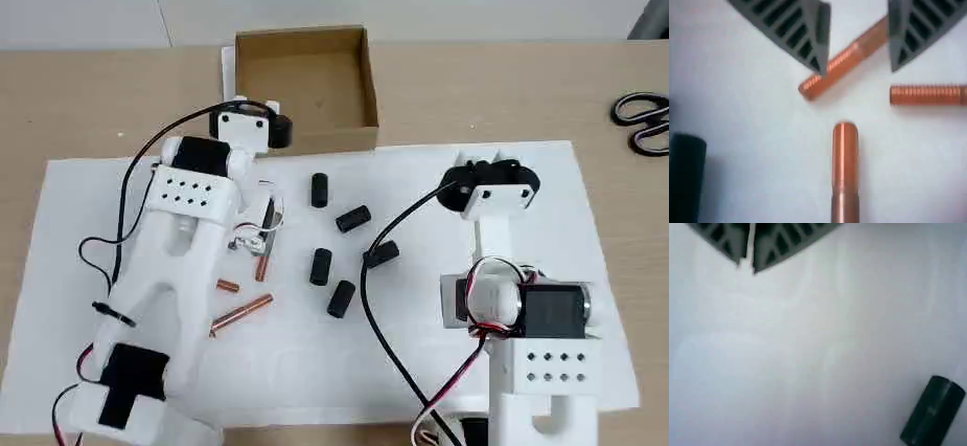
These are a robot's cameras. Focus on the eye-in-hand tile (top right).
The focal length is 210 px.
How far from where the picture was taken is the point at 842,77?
0.170 metres

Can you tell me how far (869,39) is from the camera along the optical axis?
0.499 ft

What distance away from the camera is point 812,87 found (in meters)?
0.172

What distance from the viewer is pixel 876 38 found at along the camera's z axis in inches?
5.98

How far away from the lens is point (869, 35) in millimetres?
151
